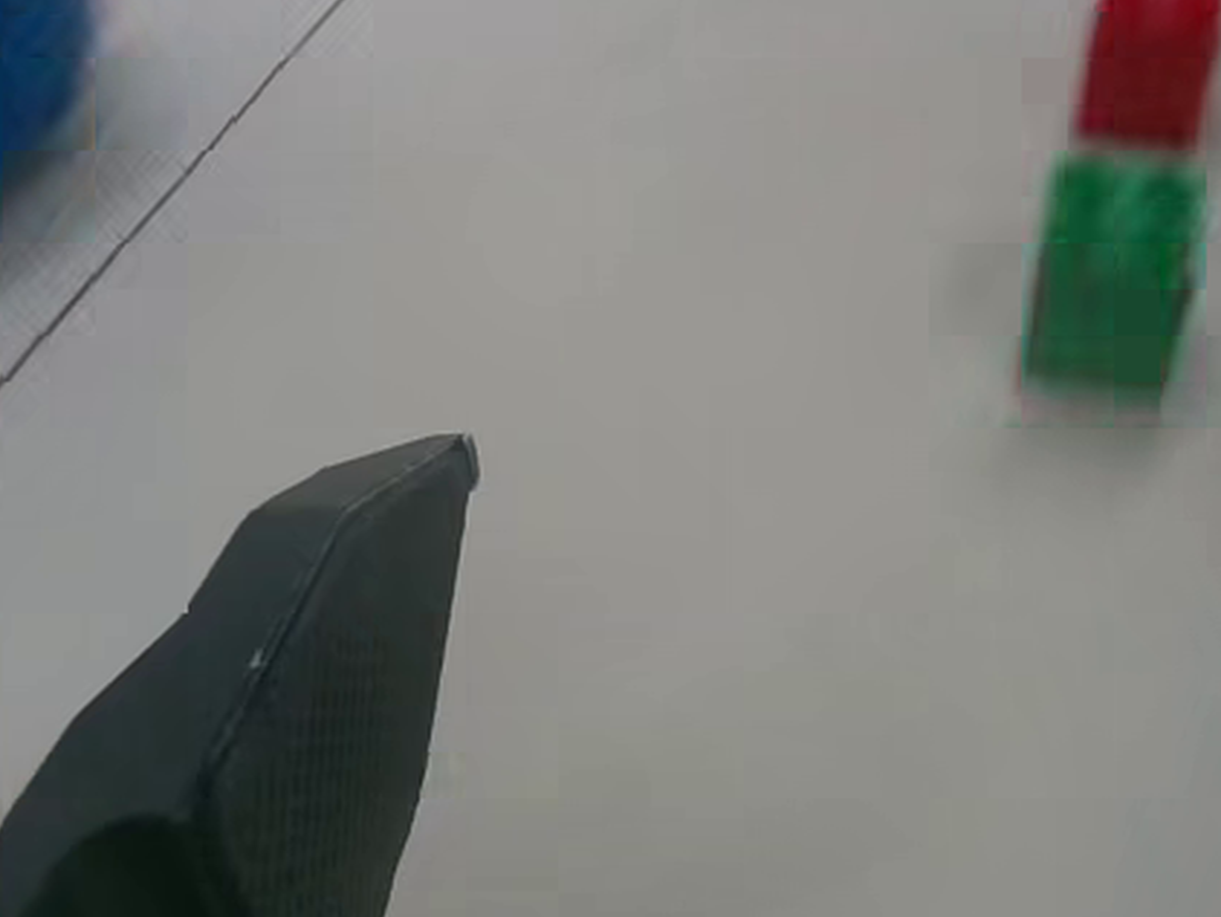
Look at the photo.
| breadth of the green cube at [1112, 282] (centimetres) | 3.0 |
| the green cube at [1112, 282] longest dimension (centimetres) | 4.9 |
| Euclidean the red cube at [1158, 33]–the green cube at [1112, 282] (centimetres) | 8.2 |
